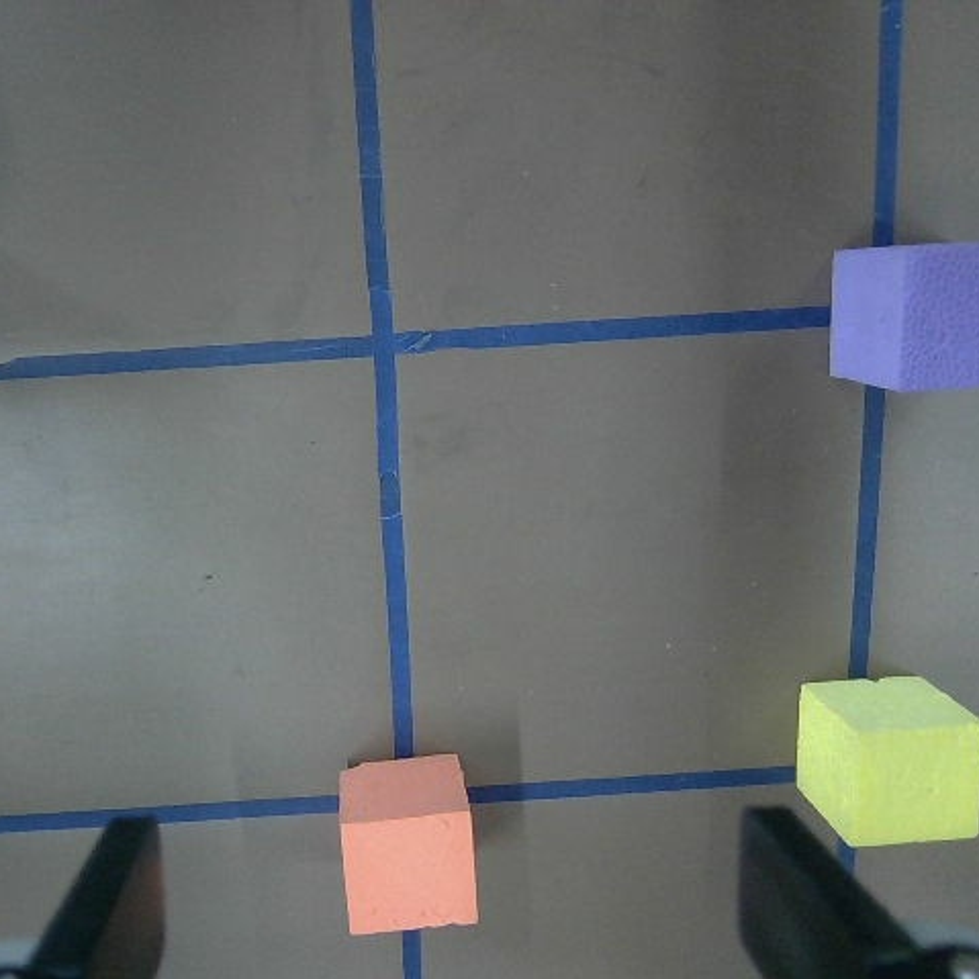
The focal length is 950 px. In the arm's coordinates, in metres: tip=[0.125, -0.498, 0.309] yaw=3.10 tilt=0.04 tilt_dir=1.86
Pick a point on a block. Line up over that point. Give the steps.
Block: at (890, 751)
Going straight down, the gripper lands at: (391, 513)
Offset right in the picture ≈ 0.224 m
Offset up in the picture ≈ -0.105 m
Picture right, in the arm's axes = (cos(yaw), sin(yaw)) = (cos(3.10), sin(3.10)) = (-0.999, 0.042)
Picture up, in the arm's axes = (-sin(yaw), cos(yaw)) = (-0.042, -0.999)
Move = offset right × picture right + offset up × picture up = 0.224 × (-0.999, 0.042) + (-0.105) × (-0.042, -0.999) = (-0.219, 0.114) m
Goal = tip + move = (0.125, -0.498) + (-0.219, 0.114) = (-0.094, -0.384) m
Length of the move = √((-0.219)² + 0.114²) = 0.247 m
Lined up before moving (within 0.02 m)? 0.247 ≥ 0.02, so no
